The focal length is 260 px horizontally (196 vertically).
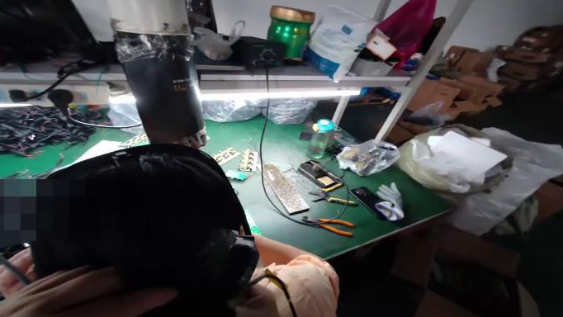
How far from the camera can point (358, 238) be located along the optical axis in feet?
2.522

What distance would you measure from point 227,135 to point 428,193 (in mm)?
938

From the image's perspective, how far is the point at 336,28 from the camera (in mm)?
668

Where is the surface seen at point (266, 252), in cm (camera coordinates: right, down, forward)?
(-2.9, 26.6, 57.7)

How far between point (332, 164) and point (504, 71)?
22.711 ft

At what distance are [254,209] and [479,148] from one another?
0.807m

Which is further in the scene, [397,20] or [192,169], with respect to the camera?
[397,20]

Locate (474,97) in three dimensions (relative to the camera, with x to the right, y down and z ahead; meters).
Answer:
(2.801, -1.171, 3.533)

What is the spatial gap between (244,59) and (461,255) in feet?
5.825

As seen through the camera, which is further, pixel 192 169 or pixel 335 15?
pixel 335 15

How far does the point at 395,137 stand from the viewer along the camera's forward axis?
7.778ft

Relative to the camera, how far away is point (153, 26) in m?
0.387

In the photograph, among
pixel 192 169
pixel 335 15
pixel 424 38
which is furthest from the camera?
pixel 424 38

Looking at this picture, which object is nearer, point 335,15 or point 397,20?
point 335,15

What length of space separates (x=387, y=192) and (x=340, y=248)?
14.01 inches

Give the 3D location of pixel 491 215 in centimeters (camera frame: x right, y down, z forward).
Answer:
(111.4, 40.3, 134.0)

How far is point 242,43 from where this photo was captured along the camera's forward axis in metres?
0.629

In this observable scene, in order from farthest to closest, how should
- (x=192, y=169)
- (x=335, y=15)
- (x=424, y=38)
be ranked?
(x=424, y=38), (x=335, y=15), (x=192, y=169)

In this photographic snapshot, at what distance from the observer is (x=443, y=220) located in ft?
5.475

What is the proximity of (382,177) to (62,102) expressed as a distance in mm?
1032

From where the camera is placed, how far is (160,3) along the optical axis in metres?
0.376

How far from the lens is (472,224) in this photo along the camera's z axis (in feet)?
4.643

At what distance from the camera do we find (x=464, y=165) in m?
0.893
